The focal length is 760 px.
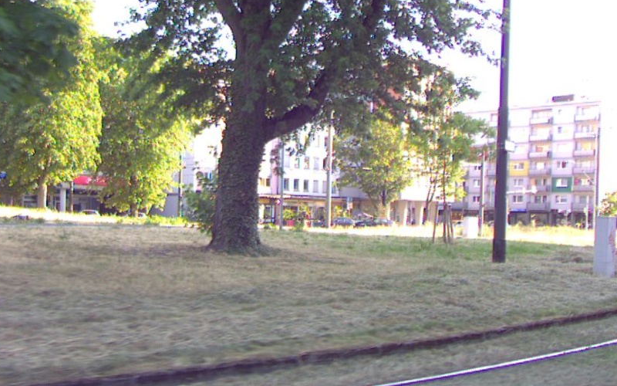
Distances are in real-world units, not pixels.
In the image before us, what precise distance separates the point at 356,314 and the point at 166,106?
10.1 meters

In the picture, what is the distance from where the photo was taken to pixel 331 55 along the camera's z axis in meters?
17.1

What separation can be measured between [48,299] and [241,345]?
7.88 feet

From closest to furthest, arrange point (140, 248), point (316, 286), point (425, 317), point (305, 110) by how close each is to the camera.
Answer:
point (425, 317) → point (316, 286) → point (140, 248) → point (305, 110)

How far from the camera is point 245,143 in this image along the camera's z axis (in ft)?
54.4

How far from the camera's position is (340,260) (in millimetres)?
15118

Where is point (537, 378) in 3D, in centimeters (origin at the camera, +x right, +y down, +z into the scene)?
(197, 158, 713)

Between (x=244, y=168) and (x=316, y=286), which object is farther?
(x=244, y=168)

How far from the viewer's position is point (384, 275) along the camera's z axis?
41.3ft

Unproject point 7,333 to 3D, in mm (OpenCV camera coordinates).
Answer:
(-2695, 1209, 6443)

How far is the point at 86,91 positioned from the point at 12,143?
6316 millimetres

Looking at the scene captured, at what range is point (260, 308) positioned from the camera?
8.80 metres

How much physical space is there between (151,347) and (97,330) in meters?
0.67

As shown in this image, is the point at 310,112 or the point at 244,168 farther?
the point at 310,112

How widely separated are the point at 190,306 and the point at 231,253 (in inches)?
263

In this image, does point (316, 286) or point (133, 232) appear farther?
point (133, 232)

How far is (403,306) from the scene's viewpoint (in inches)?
398

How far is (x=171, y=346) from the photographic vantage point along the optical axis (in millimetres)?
6742

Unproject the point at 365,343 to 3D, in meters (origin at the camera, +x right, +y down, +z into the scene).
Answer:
(0.55, 1.47, 7.92)

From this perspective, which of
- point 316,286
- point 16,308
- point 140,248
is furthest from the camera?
point 140,248

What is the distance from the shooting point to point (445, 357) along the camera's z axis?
25.8ft

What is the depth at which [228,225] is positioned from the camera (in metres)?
16.5

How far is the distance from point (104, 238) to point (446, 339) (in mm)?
10236
